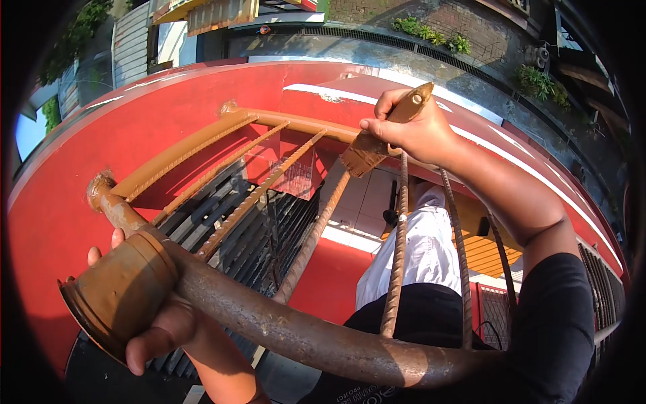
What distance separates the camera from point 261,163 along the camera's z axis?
72.7 cm

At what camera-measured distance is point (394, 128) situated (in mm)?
206

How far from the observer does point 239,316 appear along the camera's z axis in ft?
0.454

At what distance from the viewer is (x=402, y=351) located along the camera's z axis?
12.8 cm

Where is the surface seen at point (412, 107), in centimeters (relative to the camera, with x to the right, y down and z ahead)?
(9.2, -10.1, 18.3)

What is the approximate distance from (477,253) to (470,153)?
54.15 inches

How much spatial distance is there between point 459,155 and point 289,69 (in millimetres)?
850

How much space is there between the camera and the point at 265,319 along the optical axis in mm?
139

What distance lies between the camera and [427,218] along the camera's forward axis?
60.6 centimetres

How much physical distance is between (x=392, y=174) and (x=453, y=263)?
1593mm

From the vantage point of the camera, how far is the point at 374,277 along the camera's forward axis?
58.0 centimetres

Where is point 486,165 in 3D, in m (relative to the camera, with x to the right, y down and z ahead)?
(0.191, -0.047, 0.186)

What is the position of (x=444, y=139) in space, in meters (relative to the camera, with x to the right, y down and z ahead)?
(0.133, -0.074, 0.192)

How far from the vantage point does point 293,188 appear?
2.438ft

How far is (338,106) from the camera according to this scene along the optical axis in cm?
51.2
